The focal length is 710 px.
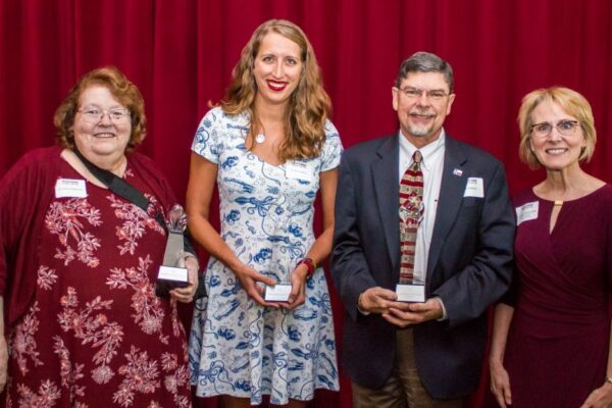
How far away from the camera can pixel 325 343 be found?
280 centimetres

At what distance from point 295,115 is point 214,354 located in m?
0.97

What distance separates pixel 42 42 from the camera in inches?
134

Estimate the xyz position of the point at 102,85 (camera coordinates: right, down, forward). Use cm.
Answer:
(-71, -42, 247)

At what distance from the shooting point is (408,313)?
2248 millimetres

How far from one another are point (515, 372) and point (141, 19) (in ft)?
7.63

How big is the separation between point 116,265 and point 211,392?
0.67m

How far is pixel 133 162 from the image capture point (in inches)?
101

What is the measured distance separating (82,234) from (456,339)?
1.29m

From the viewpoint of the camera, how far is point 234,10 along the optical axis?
11.0ft

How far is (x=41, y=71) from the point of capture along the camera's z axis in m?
3.41

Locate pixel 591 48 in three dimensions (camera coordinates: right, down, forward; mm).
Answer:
(1360, -742, 3375)

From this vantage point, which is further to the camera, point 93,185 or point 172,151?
point 172,151

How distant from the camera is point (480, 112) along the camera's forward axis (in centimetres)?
340

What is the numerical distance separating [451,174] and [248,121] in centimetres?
82

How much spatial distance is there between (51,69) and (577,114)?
2.43m

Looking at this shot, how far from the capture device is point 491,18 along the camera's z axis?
3.36m

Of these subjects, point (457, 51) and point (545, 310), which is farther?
point (457, 51)

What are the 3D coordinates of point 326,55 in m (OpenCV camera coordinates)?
(0.10, -0.72, 3.43)

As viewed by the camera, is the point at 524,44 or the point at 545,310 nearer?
the point at 545,310

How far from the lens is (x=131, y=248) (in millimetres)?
2375
